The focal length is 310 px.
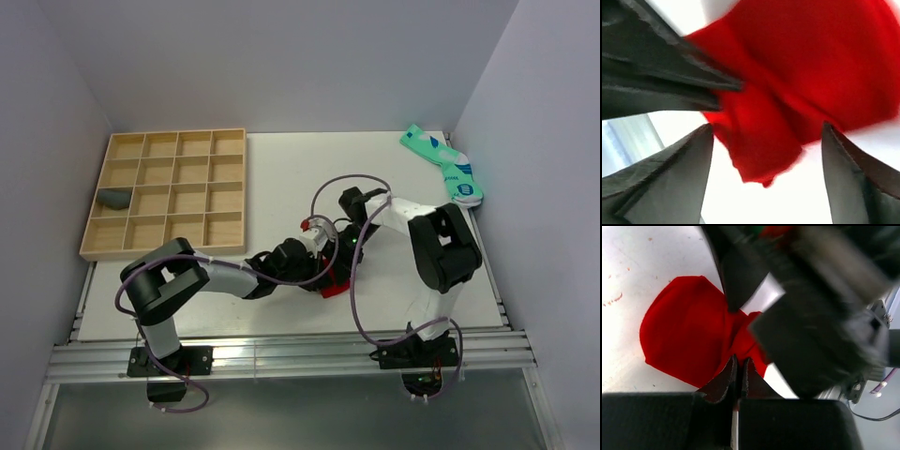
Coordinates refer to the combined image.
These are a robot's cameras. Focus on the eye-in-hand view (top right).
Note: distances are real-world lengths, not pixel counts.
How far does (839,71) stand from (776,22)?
3.5 cm

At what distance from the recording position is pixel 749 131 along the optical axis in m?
0.142

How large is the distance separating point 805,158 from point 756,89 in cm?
5.4

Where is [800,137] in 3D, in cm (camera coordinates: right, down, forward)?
(2.5, 1.2, 15.2)

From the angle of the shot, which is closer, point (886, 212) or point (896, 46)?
point (886, 212)

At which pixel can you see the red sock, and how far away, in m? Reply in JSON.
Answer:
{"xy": [826, 55], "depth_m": 0.128}

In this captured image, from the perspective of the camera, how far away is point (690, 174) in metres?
0.116

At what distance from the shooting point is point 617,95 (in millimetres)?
92

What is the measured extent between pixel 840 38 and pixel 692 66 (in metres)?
0.059

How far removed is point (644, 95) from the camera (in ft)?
0.328

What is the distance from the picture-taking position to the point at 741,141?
0.144 meters

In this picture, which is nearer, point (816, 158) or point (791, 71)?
point (791, 71)

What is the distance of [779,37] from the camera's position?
0.443 ft

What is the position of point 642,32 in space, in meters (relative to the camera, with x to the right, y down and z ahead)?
(-0.029, -0.021, 0.084)

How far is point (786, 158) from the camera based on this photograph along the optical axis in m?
0.146

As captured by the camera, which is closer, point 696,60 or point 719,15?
point 696,60

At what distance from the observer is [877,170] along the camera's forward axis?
87 mm

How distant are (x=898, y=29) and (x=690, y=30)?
115mm
